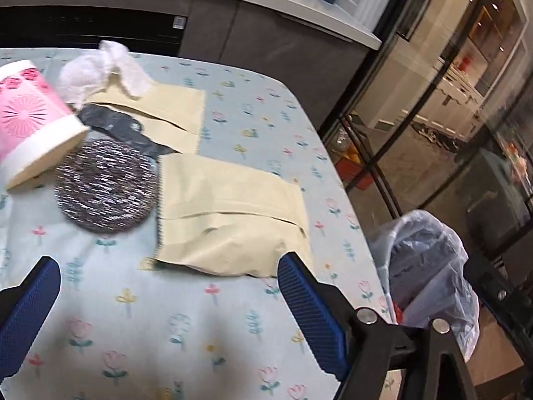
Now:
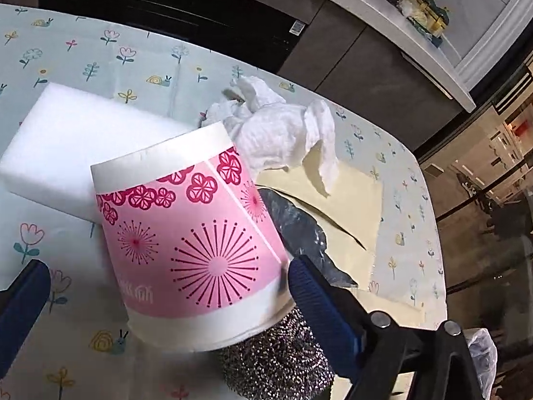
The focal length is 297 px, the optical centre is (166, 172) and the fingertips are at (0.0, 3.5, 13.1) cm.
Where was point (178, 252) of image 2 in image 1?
[4, 112]
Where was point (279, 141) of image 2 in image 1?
[88, 73]
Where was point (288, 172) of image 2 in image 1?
[105, 92]
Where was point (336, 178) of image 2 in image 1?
[148, 89]
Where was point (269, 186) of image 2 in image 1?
[91, 101]
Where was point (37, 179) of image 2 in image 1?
out of view
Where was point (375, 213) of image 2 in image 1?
[196, 108]
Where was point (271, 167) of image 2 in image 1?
[93, 92]
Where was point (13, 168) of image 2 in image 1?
out of view
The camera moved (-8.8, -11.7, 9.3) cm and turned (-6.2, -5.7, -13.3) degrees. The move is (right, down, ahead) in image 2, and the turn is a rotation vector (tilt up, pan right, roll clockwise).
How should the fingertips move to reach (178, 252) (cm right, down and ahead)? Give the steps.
Same point in image 1: (4, 112)
Lens distortion: too large to triangulate
Depth ≈ 10.3 cm
Right of the camera = (x - centre x) * depth / focal length = (178 - 166) * 10.3 / 297 = 0.4 cm
Down from the camera = (y - centre y) * depth / focal length = (252 - 172) * 10.3 / 297 = 2.8 cm
From the fingertips = (right, down, depth) - fingertips = (0.4, 2.8, 10.3) - (0.0, 3.5, 13.1) = (0.4, -0.7, -2.8) cm
Between the fingers? maybe
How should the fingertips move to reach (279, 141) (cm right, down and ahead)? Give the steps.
Same point in image 1: (88, 73)
Lens distortion: too large to triangulate
Depth ≈ 16.5 cm
Right of the camera ≈ 6.6 cm
Down from the camera ≈ -1.8 cm
From the fingertips = (right, down, depth) - fingertips = (6.6, -1.8, 16.5) - (0.0, 3.5, 13.1) = (6.6, -5.3, 3.4) cm
Between the fingers? no
